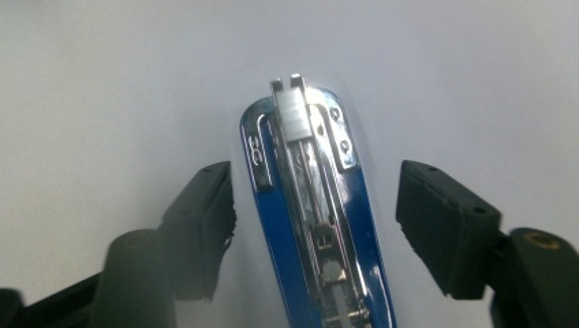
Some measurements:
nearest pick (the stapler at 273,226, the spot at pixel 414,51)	The stapler at 273,226.
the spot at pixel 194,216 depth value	68 mm.
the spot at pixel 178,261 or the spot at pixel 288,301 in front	The spot at pixel 178,261.
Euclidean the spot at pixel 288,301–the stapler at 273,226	36 mm.
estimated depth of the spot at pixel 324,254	124 mm.
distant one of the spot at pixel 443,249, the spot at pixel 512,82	The spot at pixel 512,82.
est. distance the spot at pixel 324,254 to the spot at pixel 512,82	143 mm.
